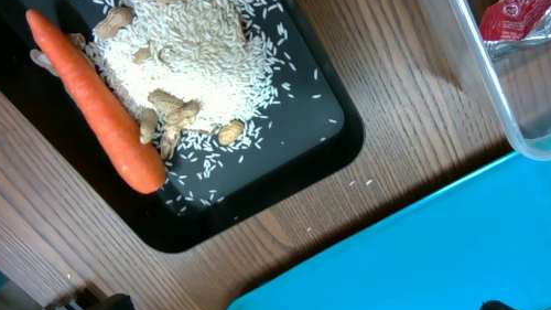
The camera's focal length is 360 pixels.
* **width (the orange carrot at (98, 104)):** 24 mm
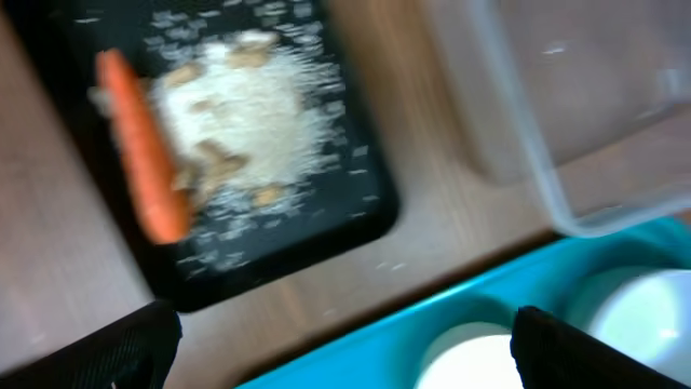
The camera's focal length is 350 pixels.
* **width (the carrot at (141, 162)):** 30 mm
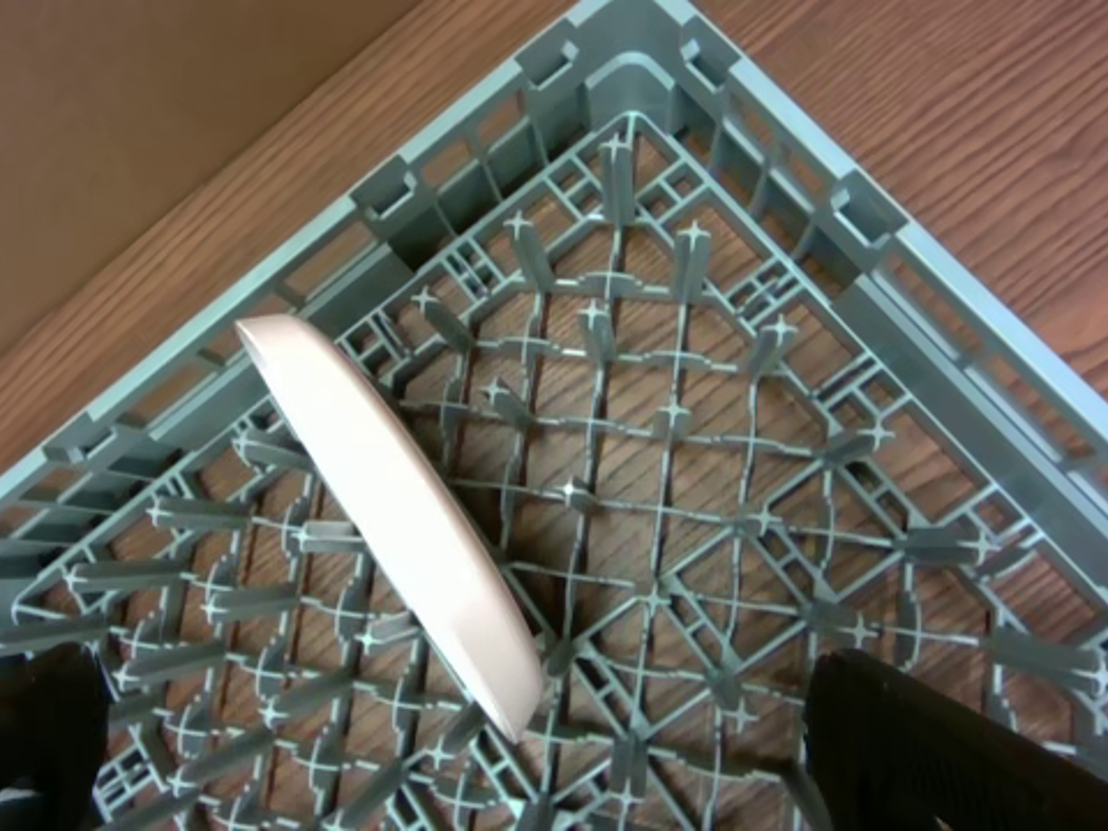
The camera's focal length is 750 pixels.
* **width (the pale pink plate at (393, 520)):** 27 mm
